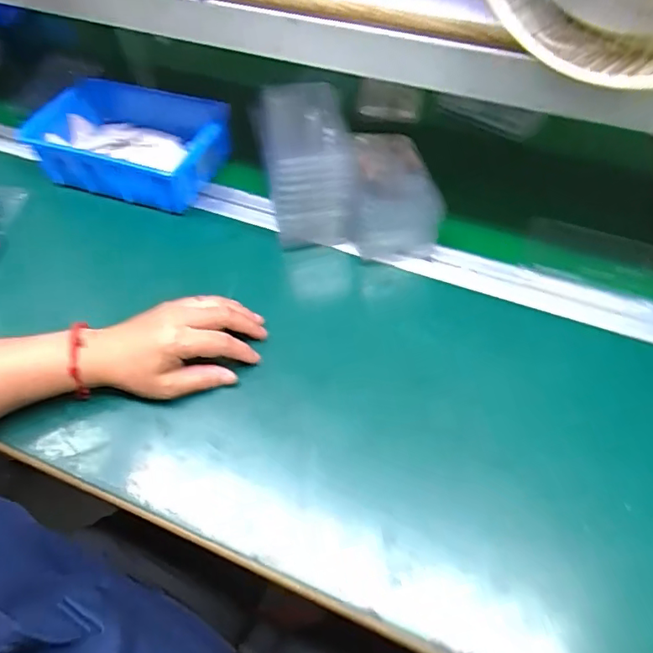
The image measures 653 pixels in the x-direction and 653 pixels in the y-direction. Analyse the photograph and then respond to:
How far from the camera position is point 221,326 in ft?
1.488

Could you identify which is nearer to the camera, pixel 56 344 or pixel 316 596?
pixel 316 596

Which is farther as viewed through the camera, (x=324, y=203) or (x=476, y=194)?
(x=476, y=194)

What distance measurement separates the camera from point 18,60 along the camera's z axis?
2.527ft

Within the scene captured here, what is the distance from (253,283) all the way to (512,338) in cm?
25.5

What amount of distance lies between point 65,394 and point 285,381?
0.189 m

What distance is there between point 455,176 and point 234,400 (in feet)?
1.399

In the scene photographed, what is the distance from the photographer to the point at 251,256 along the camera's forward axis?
21.55 inches

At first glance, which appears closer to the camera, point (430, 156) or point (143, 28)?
point (143, 28)

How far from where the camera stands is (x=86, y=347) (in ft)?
1.423

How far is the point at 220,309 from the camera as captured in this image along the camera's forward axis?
45.6cm

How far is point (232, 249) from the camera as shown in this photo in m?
0.556

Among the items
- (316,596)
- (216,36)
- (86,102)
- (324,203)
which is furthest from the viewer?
(86,102)

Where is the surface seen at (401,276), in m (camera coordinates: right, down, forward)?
(0.074, -0.050, 0.516)

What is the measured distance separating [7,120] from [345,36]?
0.542 metres

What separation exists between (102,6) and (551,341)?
1.624 feet

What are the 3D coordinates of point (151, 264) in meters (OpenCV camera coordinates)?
(-0.190, -0.068, 0.563)

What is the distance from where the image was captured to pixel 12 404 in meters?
0.433

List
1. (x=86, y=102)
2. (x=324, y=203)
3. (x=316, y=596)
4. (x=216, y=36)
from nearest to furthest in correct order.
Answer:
1. (x=316, y=596)
2. (x=216, y=36)
3. (x=324, y=203)
4. (x=86, y=102)

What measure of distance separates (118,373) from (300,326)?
0.166 metres

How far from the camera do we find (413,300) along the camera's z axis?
1.629 feet

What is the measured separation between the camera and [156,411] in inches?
18.19

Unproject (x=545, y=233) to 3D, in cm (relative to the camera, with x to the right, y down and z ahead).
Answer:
(22.4, -9.6, 53.3)
